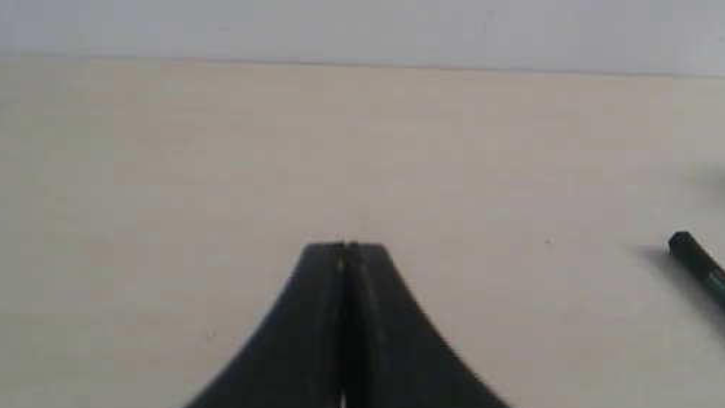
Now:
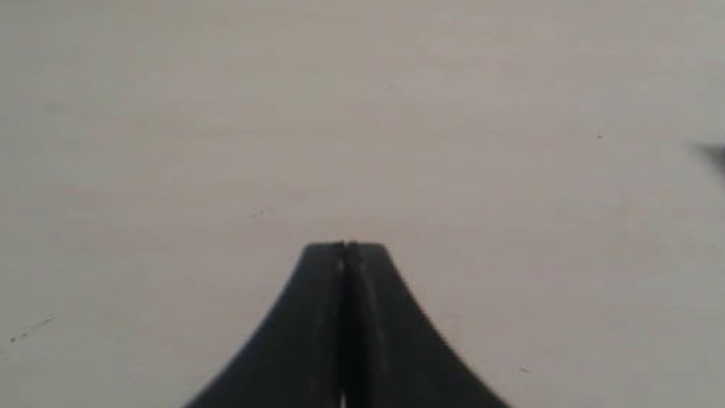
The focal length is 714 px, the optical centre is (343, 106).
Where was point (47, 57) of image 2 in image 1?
[3, 177]
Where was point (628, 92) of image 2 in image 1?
[573, 198]
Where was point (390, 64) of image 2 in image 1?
[345, 175]
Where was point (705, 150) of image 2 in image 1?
[647, 254]
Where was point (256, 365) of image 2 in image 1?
on the gripper
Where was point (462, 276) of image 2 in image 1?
hidden
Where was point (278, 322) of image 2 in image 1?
on the gripper
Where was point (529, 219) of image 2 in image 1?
[481, 330]
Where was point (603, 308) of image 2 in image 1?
out of view
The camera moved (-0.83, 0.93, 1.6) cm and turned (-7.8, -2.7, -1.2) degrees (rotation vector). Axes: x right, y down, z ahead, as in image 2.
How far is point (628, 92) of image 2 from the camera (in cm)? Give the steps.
Match in image 1: (573, 198)
Lens distortion: small
Without the rotation = (573, 198) rotated by (7.8, 2.7, 1.2) degrees = (608, 106)
Parallax in x = 608 - 628 = -20 px
Pixels from centre = 608 - 343 = 265 px
Depth = (focal length * move right - pixels from centre * move ahead) / parallax = (714 * (-0.83) - 265 * 1.6) / (-20) = (-592.62 - 424) / (-20) = -1016.62 / (-20) = 50.8 cm
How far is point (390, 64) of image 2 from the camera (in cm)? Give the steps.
Match in image 1: (345, 175)
Lens distortion: small
Without the rotation = (345, 175) rotated by (7.8, 2.7, 1.2) degrees = (378, 78)
Parallax in y = 78 - 64 = 14 px
Pixels from centre = 78 - 106 = -28 px
Depth = (focal length * move down - pixels from centre * move ahead) / parallax = (714 * 0.93 - (-28) * 1.6) / 14 = (664.02 - (-44.8)) / 14 = 708.82 / 14 = 50.6 cm
